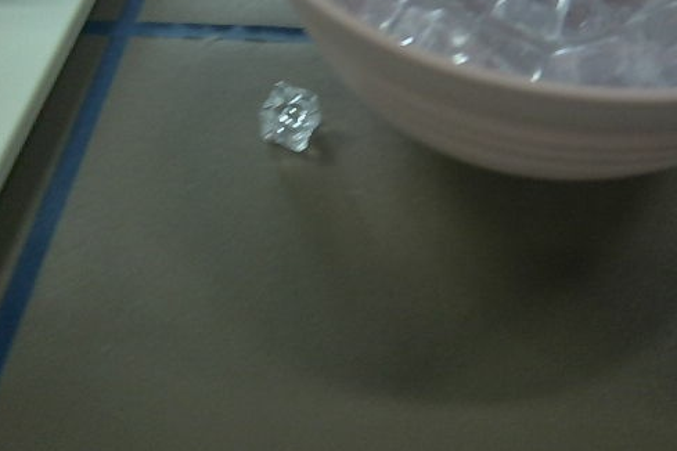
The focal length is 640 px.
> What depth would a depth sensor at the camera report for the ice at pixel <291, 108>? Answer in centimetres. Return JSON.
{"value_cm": 27.1}
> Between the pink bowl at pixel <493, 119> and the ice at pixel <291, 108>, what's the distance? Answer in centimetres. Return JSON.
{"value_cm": 13.9}
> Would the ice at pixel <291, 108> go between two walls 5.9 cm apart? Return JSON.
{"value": true}
